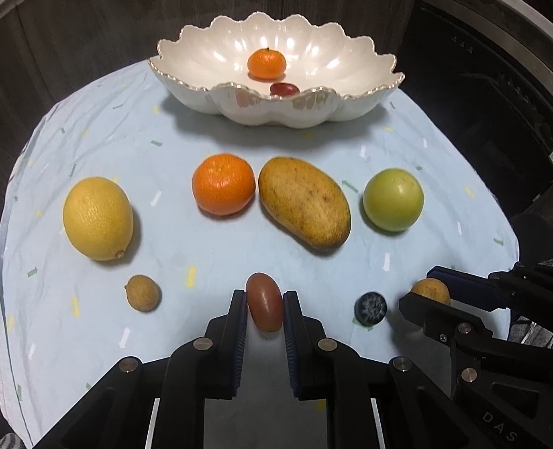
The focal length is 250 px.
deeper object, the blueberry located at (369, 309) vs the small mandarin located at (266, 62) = small mandarin
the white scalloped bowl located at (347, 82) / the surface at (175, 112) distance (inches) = 9
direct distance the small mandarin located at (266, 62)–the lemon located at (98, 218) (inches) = 10
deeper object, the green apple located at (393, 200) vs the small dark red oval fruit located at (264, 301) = green apple
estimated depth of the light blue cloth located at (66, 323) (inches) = 5
